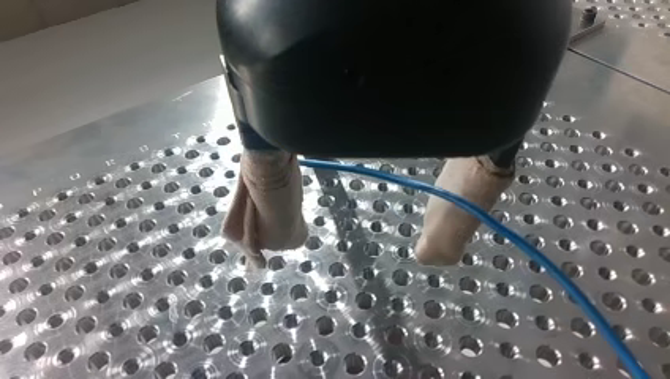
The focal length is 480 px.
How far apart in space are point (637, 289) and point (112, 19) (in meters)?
2.347

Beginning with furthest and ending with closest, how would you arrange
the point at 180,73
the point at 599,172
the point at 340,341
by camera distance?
the point at 180,73 → the point at 599,172 → the point at 340,341

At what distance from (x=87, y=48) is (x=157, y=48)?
0.289 m

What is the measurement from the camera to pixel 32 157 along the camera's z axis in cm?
28.4

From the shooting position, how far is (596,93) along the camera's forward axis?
0.973 feet

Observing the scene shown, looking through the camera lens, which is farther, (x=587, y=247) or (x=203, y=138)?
(x=203, y=138)

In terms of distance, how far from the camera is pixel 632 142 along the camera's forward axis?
262mm

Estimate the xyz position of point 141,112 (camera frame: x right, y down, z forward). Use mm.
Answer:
(-128, -59, 311)

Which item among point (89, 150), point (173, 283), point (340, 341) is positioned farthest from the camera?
point (89, 150)

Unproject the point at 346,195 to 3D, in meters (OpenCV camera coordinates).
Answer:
(0.003, -0.005, 0.246)

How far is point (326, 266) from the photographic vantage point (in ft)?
0.704

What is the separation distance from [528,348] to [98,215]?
0.210 meters

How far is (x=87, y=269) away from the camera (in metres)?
0.221

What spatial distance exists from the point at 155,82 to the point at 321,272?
1666 millimetres

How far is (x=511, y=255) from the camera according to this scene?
0.213 m

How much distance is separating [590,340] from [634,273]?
0.136 ft

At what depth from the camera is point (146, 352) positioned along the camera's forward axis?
0.189 m

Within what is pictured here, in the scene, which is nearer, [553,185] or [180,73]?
[553,185]

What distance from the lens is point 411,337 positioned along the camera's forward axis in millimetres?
187

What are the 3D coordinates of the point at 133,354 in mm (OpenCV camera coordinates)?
(-81, 59, 189)

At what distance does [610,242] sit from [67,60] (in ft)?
6.806

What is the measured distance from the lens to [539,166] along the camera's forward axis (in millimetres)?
253

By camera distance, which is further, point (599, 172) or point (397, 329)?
point (599, 172)
